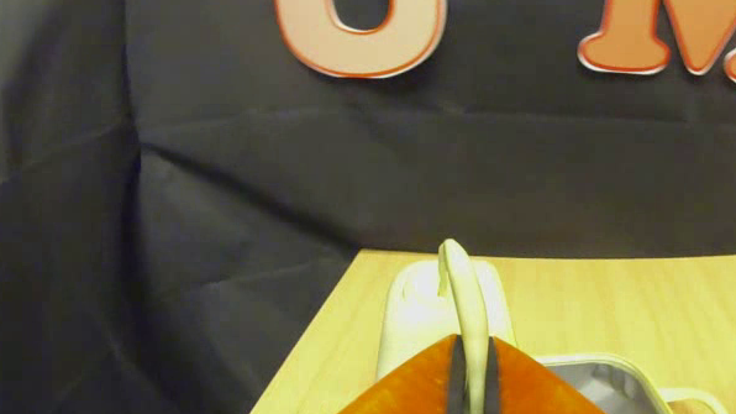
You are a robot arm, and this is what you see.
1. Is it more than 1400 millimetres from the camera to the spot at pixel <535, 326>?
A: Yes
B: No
B: No
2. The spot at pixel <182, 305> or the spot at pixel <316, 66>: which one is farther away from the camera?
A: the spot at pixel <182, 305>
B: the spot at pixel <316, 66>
A: the spot at pixel <182, 305>
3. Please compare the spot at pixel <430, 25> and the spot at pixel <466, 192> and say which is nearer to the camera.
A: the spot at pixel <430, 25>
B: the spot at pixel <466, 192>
A: the spot at pixel <430, 25>
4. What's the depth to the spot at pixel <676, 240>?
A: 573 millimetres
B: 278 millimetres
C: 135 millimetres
A: 573 millimetres
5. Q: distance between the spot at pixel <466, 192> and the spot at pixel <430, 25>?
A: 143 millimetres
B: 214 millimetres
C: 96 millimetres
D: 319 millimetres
D: 319 millimetres
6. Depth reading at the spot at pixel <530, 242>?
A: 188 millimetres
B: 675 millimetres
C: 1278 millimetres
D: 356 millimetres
B: 675 millimetres
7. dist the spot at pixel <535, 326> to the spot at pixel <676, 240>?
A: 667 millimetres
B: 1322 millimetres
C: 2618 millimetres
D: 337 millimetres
D: 337 millimetres
